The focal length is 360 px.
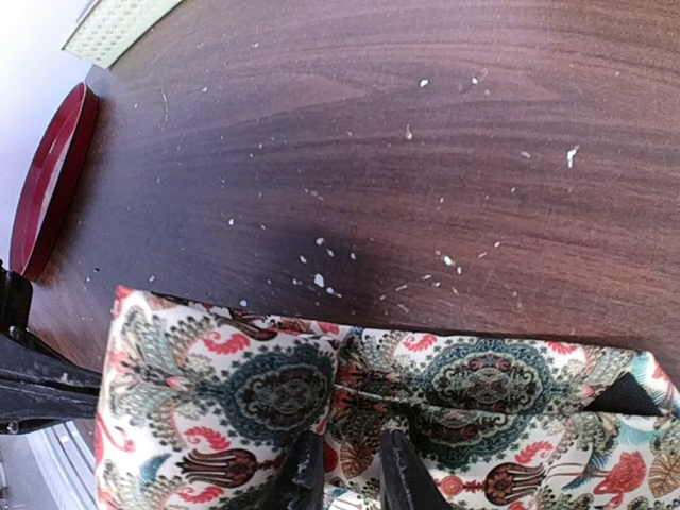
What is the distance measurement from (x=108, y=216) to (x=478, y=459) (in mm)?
297

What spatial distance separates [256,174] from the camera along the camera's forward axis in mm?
170

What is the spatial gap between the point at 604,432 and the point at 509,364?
0.114 ft

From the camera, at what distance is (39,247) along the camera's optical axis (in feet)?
0.999

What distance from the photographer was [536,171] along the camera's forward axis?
10.7cm

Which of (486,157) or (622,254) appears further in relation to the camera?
(486,157)

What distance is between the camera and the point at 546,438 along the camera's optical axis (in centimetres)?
7.4

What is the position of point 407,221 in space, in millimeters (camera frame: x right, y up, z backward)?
(22, 11, -126)

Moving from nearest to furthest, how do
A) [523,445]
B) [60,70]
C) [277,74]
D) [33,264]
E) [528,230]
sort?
[523,445] → [528,230] → [277,74] → [33,264] → [60,70]

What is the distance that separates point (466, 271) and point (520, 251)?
0.018 metres

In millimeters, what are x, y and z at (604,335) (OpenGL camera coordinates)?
(76, -24, -86)

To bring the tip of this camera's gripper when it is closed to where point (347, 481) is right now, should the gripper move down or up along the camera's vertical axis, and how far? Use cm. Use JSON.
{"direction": "down", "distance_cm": 2.2}

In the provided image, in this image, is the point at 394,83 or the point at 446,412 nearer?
the point at 446,412

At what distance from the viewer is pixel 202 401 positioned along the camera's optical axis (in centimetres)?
7.3

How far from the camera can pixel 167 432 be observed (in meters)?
0.067

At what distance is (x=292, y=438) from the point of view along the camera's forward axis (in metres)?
0.084

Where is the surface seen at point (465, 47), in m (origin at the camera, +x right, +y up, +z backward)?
(0.051, 0.087, -0.130)

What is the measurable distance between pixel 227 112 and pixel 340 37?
3.13 inches

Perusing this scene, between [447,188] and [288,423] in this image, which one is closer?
[288,423]

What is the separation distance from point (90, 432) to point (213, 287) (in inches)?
7.30

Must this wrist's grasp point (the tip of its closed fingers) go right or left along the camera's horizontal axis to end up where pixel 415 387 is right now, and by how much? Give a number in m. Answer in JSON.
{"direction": "right", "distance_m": 0.020}

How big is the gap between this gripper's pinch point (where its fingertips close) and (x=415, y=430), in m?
0.019

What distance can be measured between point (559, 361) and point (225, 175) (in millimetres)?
171

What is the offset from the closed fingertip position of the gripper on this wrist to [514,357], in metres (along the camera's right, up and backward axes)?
(0.047, 0.025, 0.000)

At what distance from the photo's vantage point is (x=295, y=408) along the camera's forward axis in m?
0.087

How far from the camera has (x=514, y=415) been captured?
79 mm

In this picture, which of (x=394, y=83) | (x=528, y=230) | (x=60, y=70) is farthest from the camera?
(x=60, y=70)
